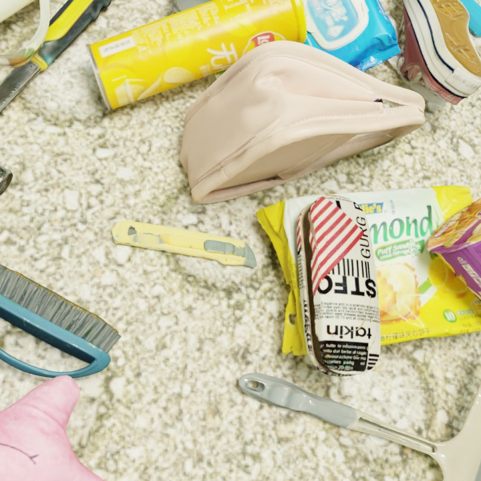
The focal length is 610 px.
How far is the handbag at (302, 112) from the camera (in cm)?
59.8
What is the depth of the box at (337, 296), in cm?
54.3
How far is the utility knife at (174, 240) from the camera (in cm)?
61.7
